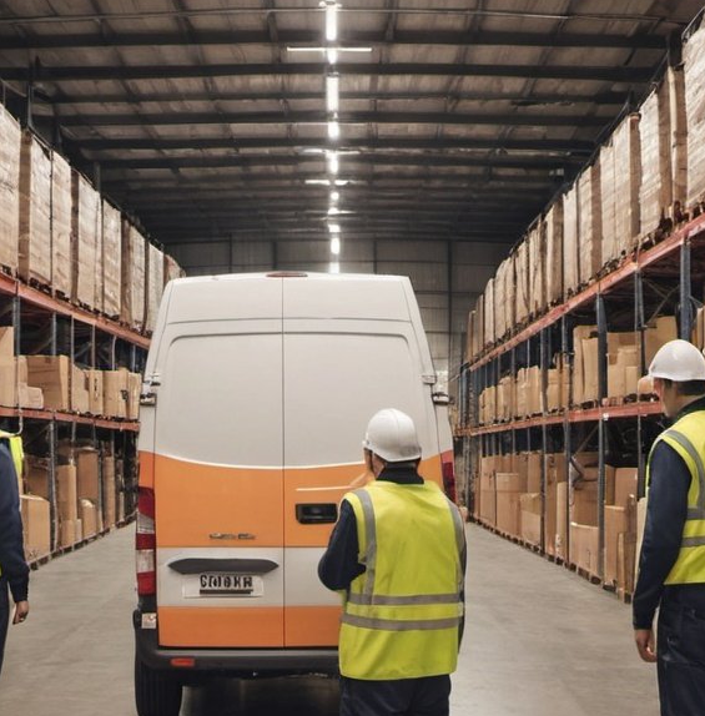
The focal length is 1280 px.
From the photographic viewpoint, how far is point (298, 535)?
6252mm

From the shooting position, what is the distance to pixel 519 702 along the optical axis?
774cm

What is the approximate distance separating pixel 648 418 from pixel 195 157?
40.6 feet

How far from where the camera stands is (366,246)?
33044 millimetres

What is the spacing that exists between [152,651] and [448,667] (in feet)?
7.95

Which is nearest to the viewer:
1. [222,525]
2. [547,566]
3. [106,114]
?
[222,525]

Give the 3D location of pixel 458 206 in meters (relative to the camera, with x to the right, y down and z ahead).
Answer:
(2.40, -3.44, 29.04)

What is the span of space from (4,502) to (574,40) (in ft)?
42.6

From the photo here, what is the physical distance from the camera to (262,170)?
82.8ft

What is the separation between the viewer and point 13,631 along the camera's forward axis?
34.9 feet

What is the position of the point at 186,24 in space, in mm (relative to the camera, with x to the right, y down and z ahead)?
(-2144, -4313, 16318)

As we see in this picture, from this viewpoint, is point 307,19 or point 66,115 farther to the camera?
point 66,115

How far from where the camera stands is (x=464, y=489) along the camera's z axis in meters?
31.2

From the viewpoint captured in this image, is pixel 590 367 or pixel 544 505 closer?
pixel 590 367

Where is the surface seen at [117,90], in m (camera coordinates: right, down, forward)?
(-3.58, -4.08, 19.27)

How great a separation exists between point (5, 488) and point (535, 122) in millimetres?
17102

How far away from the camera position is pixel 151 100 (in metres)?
19.7

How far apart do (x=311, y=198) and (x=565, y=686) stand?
2041 cm

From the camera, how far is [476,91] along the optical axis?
19.6 meters

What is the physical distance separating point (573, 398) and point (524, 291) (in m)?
4.33

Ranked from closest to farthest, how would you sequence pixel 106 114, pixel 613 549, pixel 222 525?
pixel 222 525
pixel 613 549
pixel 106 114

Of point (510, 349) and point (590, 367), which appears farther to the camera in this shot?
point (510, 349)

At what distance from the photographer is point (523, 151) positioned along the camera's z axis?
2333cm
